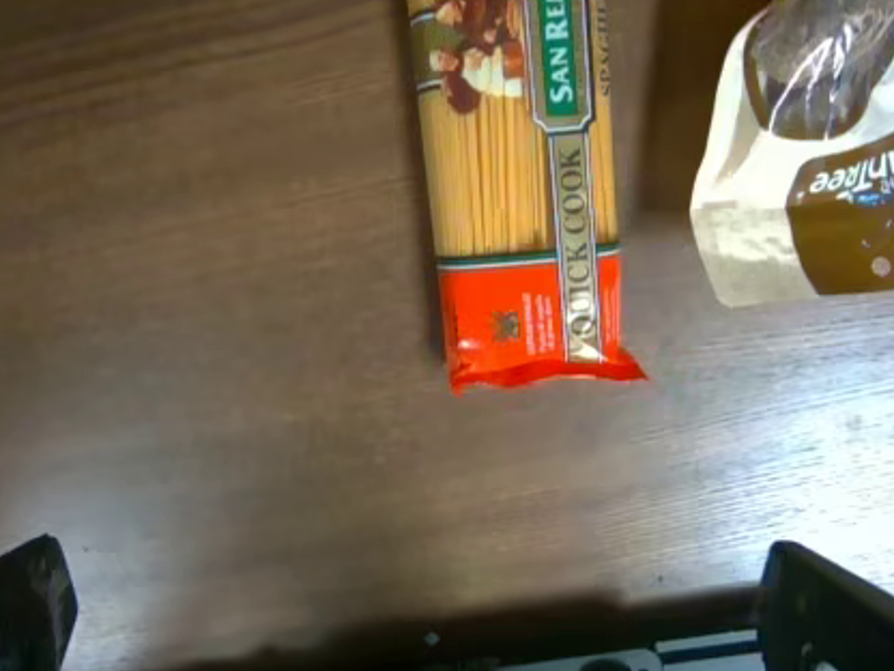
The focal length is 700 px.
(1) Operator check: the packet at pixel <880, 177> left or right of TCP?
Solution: Right
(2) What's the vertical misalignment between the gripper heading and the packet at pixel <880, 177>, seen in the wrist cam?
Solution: 5 mm up
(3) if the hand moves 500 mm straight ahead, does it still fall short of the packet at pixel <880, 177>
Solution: No
